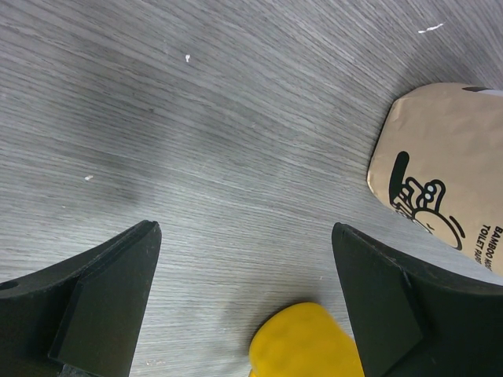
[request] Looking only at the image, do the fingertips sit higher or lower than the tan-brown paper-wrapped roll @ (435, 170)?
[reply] lower
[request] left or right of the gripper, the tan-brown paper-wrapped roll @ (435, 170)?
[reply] right
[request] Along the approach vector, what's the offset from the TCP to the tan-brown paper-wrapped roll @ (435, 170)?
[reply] 4.6 centimeters
